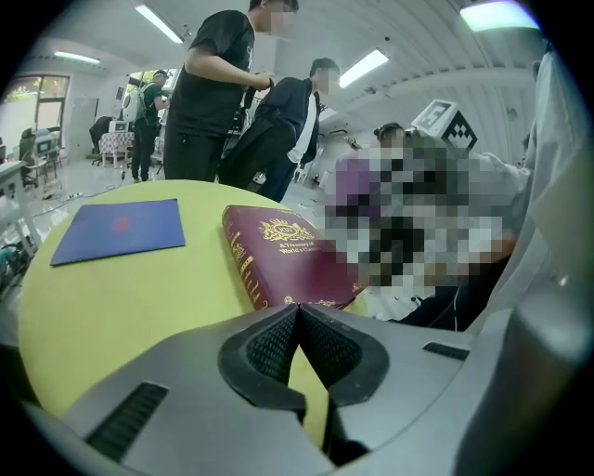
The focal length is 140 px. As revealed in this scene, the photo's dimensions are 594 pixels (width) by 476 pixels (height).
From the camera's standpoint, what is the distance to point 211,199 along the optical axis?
0.329 metres

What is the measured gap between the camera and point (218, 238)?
0.736 ft

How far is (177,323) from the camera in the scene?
0.097 m

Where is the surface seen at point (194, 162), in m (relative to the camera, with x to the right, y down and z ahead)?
(-0.494, -0.353, 0.542)

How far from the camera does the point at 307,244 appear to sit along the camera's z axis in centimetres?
22.5

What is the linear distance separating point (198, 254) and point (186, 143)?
632 mm

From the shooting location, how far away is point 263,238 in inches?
7.59

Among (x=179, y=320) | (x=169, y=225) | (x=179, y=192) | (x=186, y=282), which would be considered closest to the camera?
(x=179, y=320)

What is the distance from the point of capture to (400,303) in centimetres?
185.5

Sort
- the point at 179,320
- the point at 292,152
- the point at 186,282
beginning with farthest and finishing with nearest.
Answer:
the point at 292,152 → the point at 186,282 → the point at 179,320

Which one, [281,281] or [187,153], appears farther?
[187,153]

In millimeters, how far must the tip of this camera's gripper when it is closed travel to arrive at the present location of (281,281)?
41

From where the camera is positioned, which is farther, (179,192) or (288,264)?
(179,192)

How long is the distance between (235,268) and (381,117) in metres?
4.697

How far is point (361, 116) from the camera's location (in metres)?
3.133

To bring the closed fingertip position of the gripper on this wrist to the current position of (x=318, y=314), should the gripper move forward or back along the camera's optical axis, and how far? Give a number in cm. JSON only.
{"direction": "back", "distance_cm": 2.1}

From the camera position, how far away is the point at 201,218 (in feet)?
0.817

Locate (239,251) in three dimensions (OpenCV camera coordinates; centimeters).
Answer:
(-7.3, 2.1, 17.2)

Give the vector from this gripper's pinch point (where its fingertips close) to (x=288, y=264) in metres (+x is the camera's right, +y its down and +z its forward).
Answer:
(-0.019, -0.018, 0.059)

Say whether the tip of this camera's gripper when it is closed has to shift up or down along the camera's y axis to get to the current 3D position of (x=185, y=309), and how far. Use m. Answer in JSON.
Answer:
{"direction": "down", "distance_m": 0.023}

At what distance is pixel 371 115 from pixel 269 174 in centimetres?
405.8

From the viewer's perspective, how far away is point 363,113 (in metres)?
2.963

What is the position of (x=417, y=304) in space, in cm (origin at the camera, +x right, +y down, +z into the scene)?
(225.1, 129.6, 198.8)

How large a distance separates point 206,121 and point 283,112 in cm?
54.8

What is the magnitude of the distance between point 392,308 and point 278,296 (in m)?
2.348

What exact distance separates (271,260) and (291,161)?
1.059 m

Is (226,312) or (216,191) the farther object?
(216,191)
